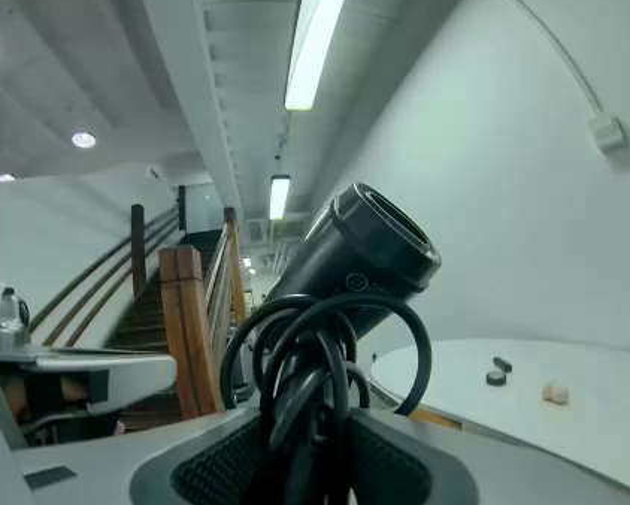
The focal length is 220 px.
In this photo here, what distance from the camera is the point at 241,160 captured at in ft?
8.218

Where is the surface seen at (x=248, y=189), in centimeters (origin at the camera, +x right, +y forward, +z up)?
(-93.3, 315.4, 92.4)

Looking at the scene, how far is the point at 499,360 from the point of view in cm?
46.9

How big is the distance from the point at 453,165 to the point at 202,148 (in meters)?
1.934

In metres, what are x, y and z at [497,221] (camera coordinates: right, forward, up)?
(0.725, 0.784, 0.146)

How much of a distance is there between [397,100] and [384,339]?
1.727 metres

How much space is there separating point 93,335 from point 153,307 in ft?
2.866

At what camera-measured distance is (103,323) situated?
1796 mm

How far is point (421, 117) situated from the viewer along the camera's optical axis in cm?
115.1

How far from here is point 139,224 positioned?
2744 mm

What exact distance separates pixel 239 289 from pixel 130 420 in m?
1.970

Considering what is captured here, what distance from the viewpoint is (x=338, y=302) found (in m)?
0.101

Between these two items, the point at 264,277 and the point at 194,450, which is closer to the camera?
the point at 194,450

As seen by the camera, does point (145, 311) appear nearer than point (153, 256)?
Yes

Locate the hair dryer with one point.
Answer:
(357, 260)

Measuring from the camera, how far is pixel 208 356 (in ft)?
2.782

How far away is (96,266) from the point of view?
6.098ft

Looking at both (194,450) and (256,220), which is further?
(256,220)
